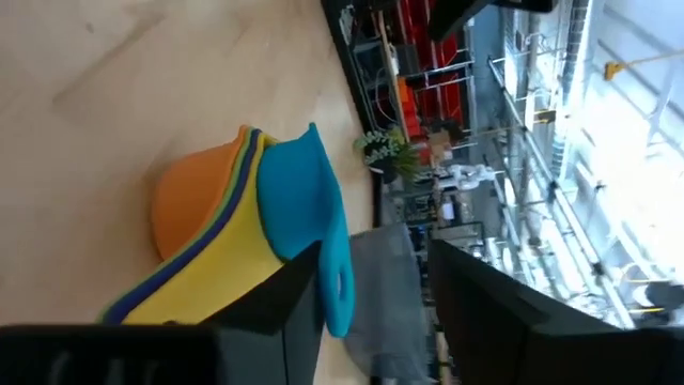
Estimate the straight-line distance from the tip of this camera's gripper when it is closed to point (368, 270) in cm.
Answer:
36.9

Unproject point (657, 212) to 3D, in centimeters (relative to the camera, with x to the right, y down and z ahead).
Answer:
(301.3, 17.4, 330.2)

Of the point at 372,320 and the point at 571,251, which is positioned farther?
the point at 571,251

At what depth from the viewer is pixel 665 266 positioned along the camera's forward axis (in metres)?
3.293

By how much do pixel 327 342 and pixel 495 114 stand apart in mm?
4602

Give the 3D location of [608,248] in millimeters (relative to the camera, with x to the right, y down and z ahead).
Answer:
(2969, 612, 3859)

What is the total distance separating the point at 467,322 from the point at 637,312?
4620 millimetres

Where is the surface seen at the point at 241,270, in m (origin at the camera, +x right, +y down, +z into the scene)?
(-0.041, 0.030, 0.136)

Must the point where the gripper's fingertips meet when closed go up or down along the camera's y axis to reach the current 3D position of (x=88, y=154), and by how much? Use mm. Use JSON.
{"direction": "up", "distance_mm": 35}

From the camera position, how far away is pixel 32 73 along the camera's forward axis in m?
0.131

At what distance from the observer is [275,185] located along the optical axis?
0.494 ft

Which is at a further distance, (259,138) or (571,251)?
(571,251)

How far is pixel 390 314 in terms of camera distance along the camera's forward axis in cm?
41.4

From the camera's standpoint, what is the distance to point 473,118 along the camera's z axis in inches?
175.40

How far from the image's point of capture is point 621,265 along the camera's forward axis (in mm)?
3703

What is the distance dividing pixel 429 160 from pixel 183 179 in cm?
382.9

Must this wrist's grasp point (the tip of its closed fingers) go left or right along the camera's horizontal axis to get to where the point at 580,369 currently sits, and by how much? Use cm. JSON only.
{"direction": "right", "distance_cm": 2.1}

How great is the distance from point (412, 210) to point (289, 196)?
4125mm

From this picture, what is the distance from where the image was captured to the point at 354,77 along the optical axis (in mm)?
686

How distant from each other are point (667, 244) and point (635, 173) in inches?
28.76

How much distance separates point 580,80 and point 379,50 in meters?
2.454

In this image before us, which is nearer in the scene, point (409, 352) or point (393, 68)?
point (409, 352)

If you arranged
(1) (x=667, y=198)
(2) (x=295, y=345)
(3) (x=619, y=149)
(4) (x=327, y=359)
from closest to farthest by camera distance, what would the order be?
(2) (x=295, y=345) → (4) (x=327, y=359) → (1) (x=667, y=198) → (3) (x=619, y=149)

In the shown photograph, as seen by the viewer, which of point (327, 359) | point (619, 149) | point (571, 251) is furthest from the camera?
point (571, 251)

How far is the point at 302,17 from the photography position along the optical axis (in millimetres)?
470

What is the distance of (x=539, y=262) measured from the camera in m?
4.340

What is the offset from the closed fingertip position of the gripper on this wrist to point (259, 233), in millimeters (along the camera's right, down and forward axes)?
(-47, -2, 39)
